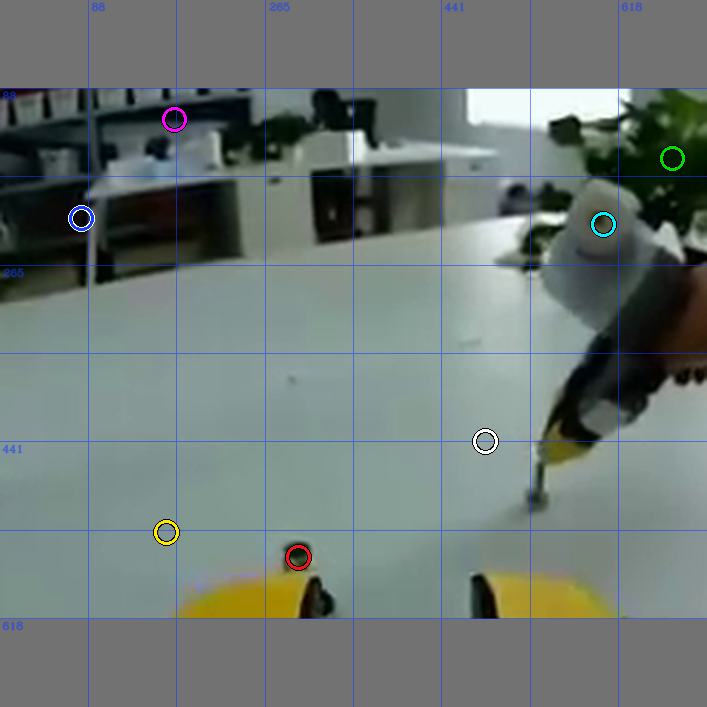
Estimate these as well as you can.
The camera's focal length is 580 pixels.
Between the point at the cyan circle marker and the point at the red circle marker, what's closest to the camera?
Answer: the point at the cyan circle marker
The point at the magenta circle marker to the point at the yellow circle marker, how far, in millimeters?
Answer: about 5415 mm
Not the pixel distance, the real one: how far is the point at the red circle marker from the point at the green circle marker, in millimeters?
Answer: about 917 mm
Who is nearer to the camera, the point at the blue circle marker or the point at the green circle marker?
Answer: the point at the green circle marker
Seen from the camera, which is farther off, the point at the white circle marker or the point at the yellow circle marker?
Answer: the point at the white circle marker
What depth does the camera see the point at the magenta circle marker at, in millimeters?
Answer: about 5061 mm
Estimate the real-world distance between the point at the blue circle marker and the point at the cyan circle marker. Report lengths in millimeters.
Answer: about 5442 mm
